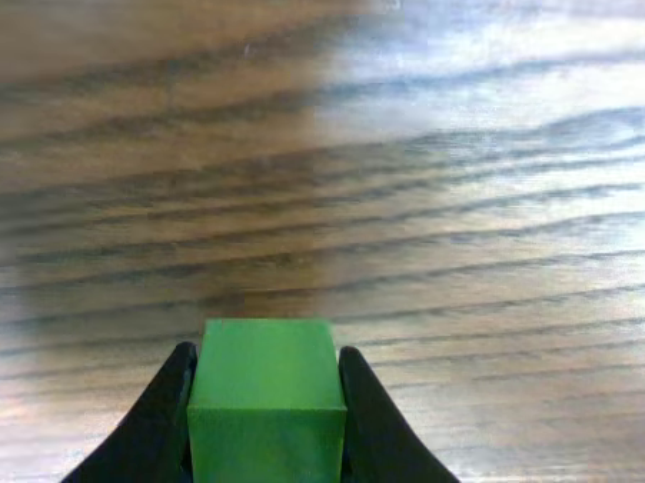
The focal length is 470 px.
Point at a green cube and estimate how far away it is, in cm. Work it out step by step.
Pixel: (265, 406)
Edges: (190, 400), (343, 400)
Span in the image = 343 - 190 = 153 px
True span: about 2.5 cm
Distance = focal length * true span / span in the image = 470 * 2.5 / 153 = 7.7 cm
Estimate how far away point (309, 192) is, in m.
0.100
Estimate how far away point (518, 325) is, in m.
0.117
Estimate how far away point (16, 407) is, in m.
0.119
